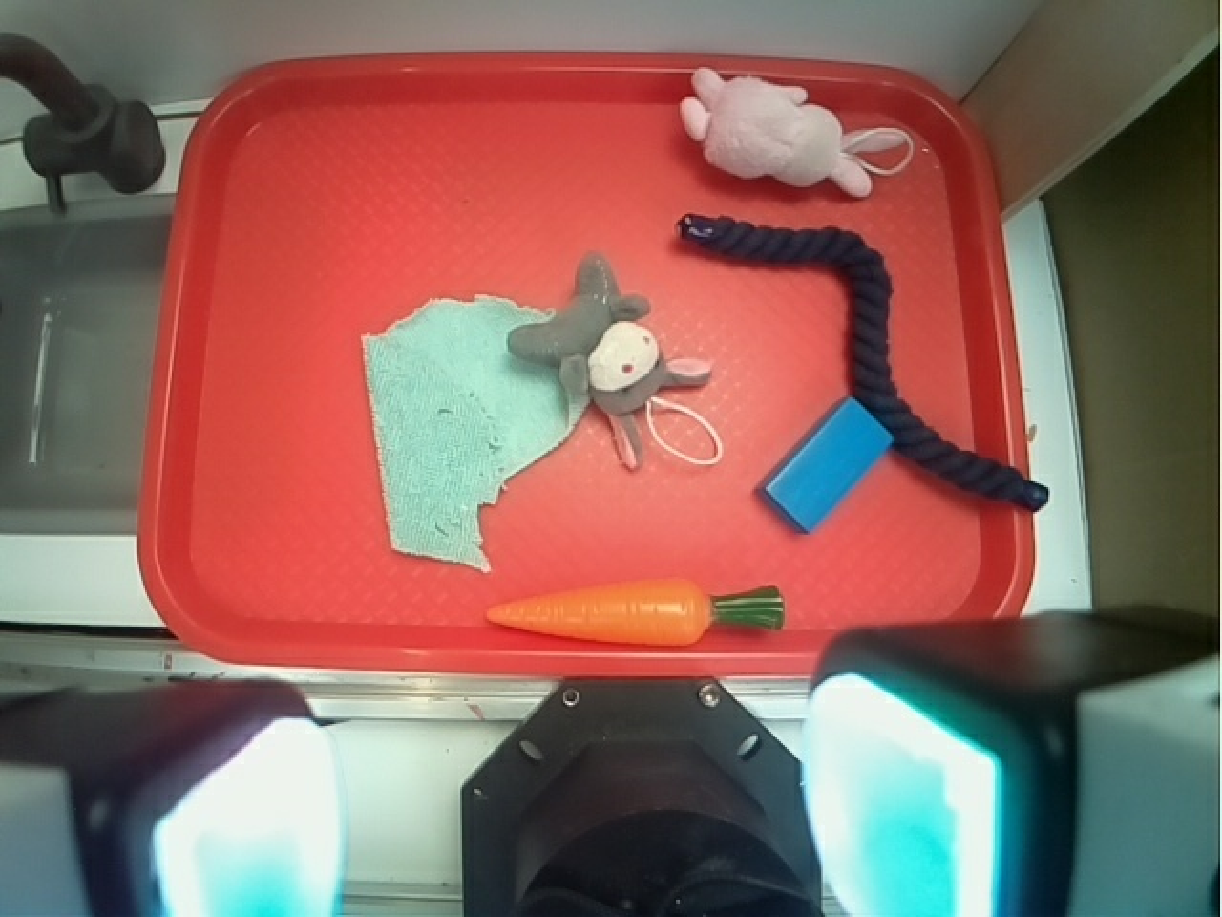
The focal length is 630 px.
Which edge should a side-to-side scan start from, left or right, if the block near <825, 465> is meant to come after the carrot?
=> Left
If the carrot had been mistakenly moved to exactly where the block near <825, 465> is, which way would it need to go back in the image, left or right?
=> Left
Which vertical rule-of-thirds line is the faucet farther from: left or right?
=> Right
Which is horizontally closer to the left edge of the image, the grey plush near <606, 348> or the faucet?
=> The faucet
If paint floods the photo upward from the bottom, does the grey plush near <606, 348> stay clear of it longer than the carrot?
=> Yes
